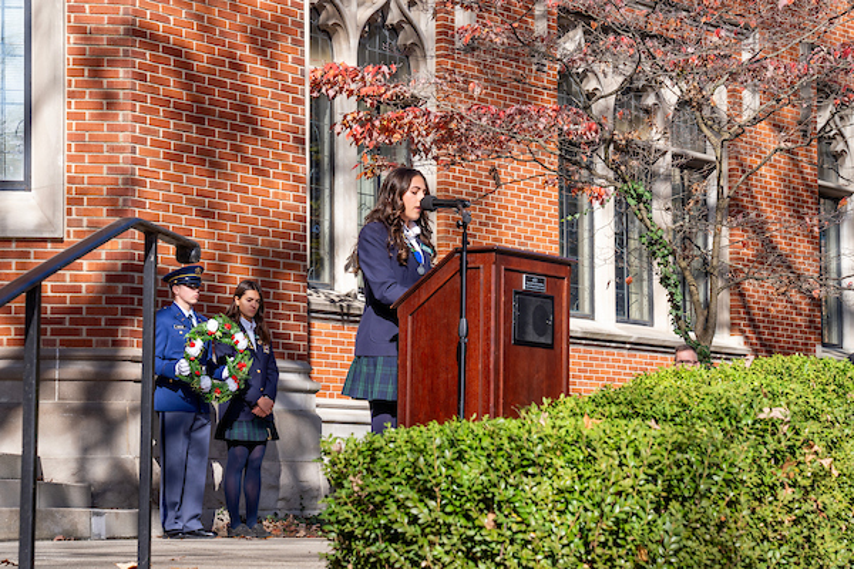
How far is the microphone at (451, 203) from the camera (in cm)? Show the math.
Opposite edges: (420, 201), (470, 206)
Actual size across the view ≈ 25.2 cm
Size in pixels = √((470 - 420)² + (206 - 201)²) = 50 px
Focal length ≈ 2400 px
Distance = focal length · actual size / size in pixels = 2400 · 25.2 / 50 = 1209.6 cm
